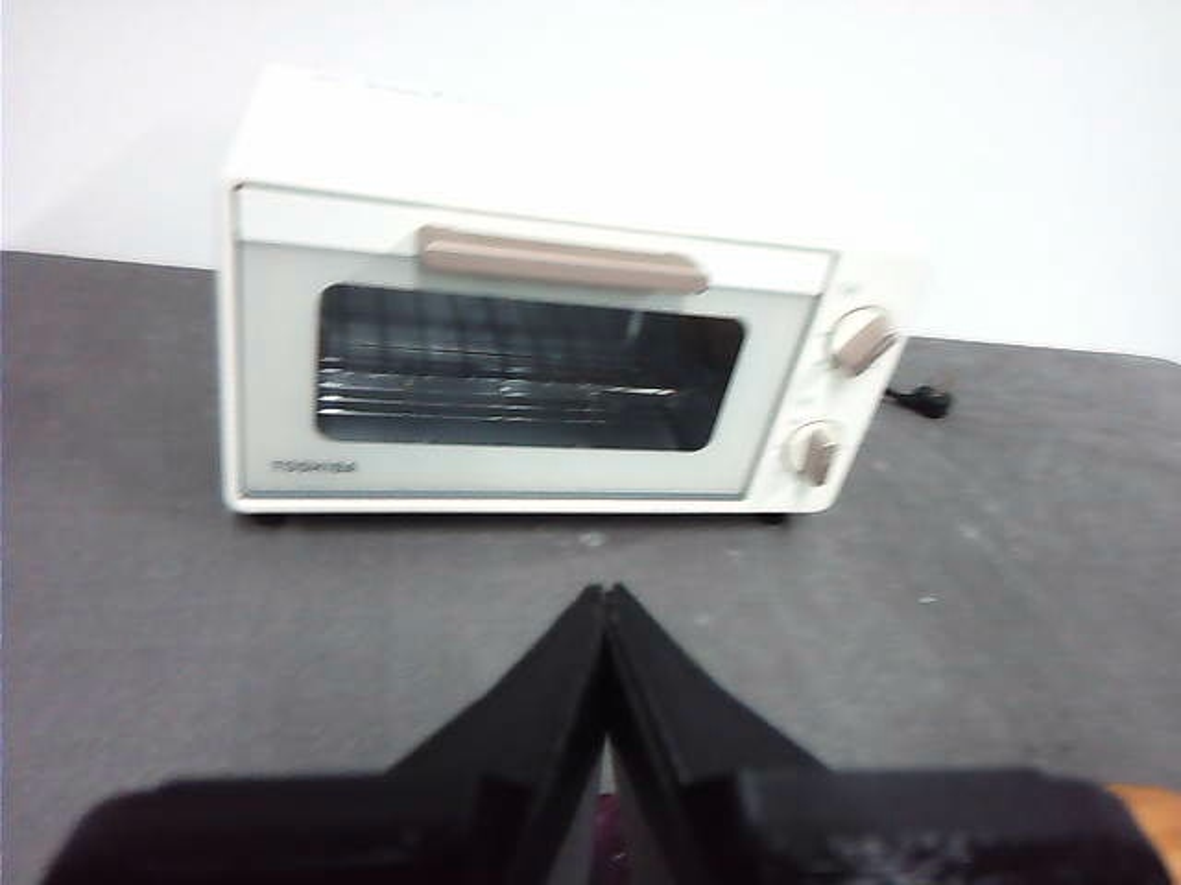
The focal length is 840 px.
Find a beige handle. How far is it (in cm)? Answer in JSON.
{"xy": [445, 249], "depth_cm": 35.6}
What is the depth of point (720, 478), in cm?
51.0
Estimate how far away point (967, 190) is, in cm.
85.1
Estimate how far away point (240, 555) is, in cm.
44.6
